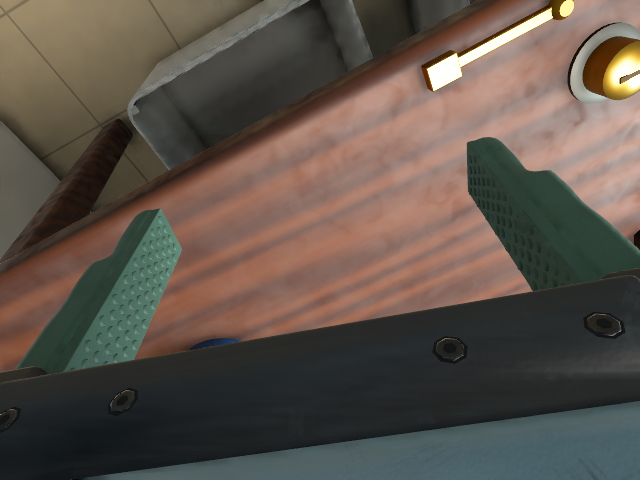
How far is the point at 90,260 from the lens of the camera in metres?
0.391

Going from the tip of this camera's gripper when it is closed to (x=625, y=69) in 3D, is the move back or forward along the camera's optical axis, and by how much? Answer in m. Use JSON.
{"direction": "forward", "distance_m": 0.190}

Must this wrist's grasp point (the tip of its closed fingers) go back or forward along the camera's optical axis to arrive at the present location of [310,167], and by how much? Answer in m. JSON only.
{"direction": "forward", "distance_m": 0.227}

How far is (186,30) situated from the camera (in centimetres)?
103.8

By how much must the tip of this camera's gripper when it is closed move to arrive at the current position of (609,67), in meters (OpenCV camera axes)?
(0.244, -0.129, 0.192)

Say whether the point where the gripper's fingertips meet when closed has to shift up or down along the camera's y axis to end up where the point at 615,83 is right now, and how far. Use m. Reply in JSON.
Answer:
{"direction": "up", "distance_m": 0.117}

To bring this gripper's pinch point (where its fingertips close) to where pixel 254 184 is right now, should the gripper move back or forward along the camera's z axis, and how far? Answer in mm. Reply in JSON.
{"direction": "forward", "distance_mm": 227}

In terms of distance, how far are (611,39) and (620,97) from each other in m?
0.050

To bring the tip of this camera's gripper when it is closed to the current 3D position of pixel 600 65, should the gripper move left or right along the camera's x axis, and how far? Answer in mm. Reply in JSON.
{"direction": "right", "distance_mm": 241}

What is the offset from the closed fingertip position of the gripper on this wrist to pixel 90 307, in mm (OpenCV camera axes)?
(-59, 33, -42)

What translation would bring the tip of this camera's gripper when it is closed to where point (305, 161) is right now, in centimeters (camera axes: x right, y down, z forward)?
(-1.1, -5.7, 22.3)

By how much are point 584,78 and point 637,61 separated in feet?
0.128

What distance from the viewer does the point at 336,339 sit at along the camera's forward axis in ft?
0.212

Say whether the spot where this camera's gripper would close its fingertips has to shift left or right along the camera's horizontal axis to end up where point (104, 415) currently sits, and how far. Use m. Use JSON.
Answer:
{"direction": "left", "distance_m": 0.030}

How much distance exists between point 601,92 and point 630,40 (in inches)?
1.67

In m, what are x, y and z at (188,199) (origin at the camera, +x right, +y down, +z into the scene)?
(-0.120, -0.037, 0.375)

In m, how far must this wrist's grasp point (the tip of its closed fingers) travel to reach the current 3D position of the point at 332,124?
0.226

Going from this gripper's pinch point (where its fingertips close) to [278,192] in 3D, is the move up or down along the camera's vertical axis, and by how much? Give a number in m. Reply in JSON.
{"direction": "up", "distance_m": 0.030}

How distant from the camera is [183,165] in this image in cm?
38.5

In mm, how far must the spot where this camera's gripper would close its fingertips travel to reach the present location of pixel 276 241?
269
